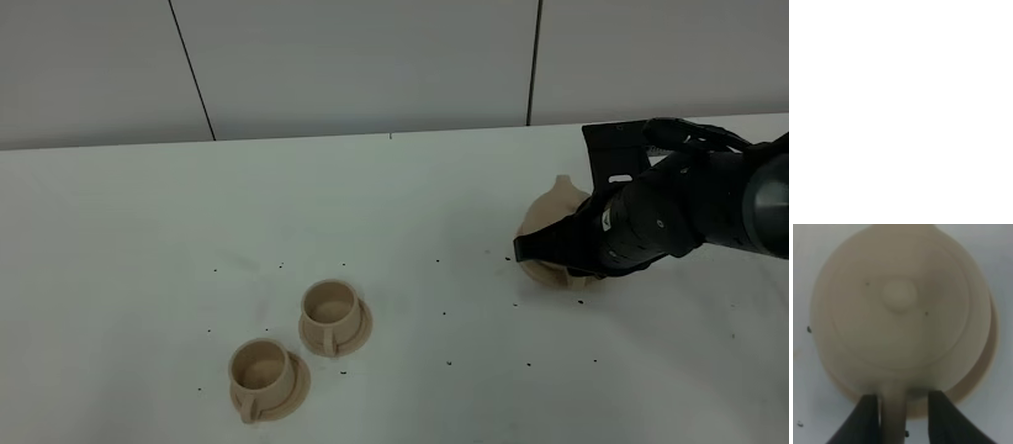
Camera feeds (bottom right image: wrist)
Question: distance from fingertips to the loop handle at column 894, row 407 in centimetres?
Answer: 0.3 cm

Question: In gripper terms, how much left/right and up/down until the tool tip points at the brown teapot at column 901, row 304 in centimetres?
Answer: 0.3 cm right, 3.7 cm up

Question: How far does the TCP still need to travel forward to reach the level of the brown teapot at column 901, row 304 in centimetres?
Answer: 2.5 cm

